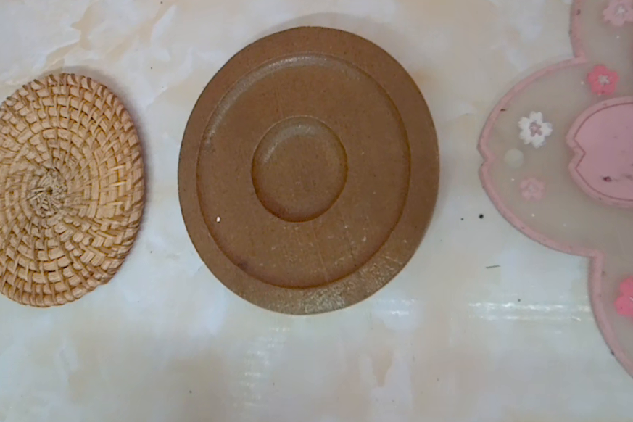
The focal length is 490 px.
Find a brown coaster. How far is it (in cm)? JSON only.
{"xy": [309, 140], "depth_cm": 19.9}
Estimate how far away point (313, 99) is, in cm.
20.0
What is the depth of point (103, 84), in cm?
24.5
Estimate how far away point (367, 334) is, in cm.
18.9
